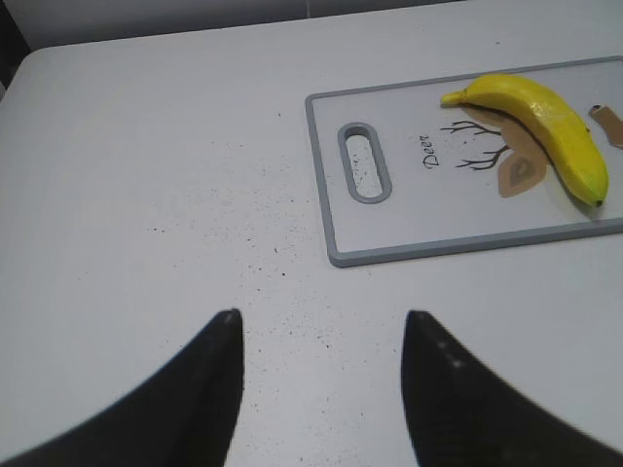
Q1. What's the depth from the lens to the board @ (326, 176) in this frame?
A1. 0.46 m

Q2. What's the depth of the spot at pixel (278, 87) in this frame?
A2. 0.57 m

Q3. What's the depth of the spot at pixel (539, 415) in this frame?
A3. 0.07 m

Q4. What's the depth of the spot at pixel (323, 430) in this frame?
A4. 0.31 m

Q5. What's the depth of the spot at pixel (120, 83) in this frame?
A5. 0.60 m

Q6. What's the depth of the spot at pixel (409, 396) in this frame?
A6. 0.11 m

